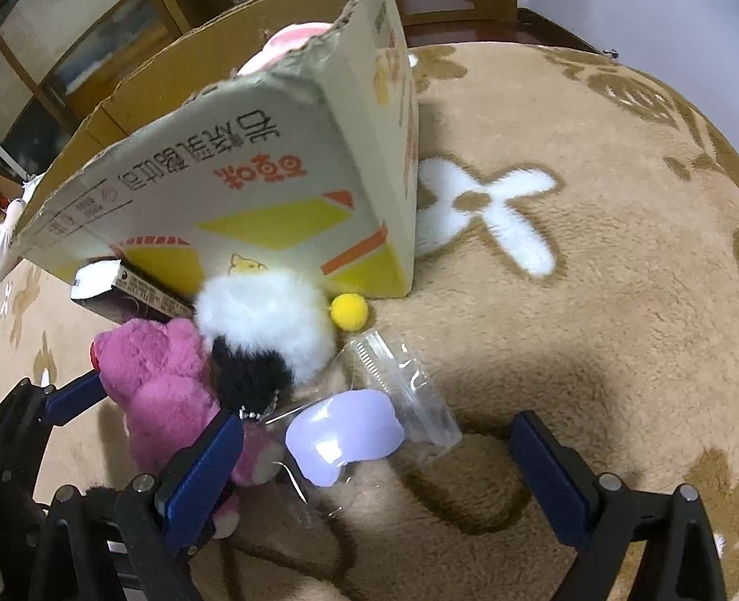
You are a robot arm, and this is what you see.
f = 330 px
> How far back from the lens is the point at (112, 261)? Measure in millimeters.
about 119 millimeters
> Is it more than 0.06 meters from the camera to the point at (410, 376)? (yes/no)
yes
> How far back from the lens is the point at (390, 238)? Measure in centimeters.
about 10.5 centimeters
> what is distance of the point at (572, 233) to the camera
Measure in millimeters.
about 129 millimeters
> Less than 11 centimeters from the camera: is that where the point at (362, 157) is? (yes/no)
yes
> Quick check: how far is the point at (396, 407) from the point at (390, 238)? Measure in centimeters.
about 6.4 centimeters
